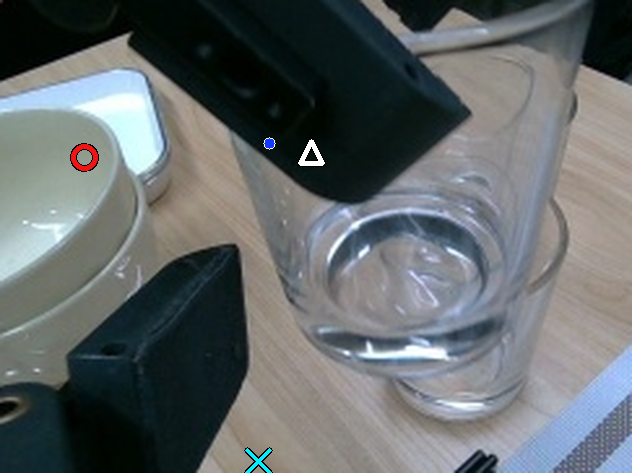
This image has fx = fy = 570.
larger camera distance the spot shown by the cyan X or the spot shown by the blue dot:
spot shown by the cyan X
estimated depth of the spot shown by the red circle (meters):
0.28
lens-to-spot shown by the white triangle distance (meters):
0.08
